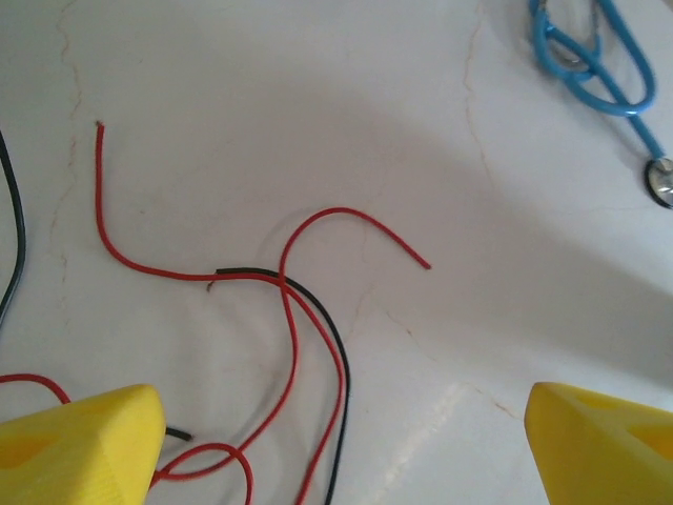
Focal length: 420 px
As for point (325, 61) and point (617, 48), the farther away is point (617, 48).
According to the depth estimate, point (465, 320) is 26 centimetres from the camera.
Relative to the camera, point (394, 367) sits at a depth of 24 centimetres.
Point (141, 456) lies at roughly 9 centimetres from the camera.
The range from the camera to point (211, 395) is 21 centimetres.
